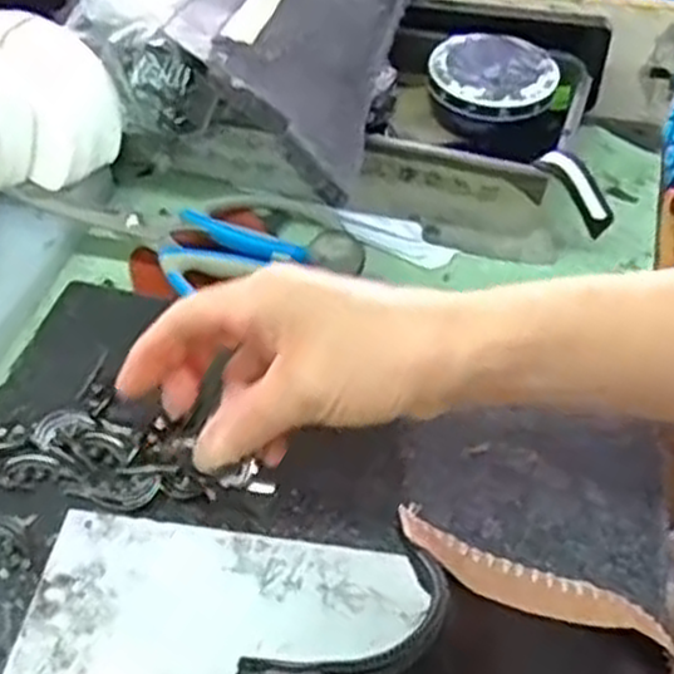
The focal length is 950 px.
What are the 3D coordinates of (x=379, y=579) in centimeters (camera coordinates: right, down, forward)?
(1.5, 8.7, 34.9)

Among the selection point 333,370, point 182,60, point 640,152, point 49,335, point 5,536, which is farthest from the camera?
point 640,152

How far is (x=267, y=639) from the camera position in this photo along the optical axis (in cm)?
33.6

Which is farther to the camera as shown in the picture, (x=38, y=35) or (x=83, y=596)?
(x=38, y=35)

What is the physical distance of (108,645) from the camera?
13.21 inches

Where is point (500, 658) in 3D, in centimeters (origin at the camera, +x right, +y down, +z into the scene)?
(5.3, 10.5, 31.9)

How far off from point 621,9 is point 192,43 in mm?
273

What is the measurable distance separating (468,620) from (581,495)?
106 mm

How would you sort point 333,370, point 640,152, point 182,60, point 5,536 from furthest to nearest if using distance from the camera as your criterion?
point 640,152 → point 182,60 → point 5,536 → point 333,370

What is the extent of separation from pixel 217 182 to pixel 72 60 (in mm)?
113

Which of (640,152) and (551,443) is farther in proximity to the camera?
(640,152)

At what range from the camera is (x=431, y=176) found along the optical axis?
0.536 metres

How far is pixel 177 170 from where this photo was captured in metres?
0.599

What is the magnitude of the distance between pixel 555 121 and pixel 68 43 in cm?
29.5

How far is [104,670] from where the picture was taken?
329 mm

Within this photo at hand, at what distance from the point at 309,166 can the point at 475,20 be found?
0.200 meters

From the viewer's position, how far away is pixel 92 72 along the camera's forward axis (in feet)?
1.852

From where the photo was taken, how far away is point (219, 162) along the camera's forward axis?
1.905 ft

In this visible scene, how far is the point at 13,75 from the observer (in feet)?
1.829

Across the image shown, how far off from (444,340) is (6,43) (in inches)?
14.41

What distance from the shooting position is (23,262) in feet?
1.683

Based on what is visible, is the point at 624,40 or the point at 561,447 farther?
the point at 624,40

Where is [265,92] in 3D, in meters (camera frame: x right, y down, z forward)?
(-0.037, -0.127, 0.491)
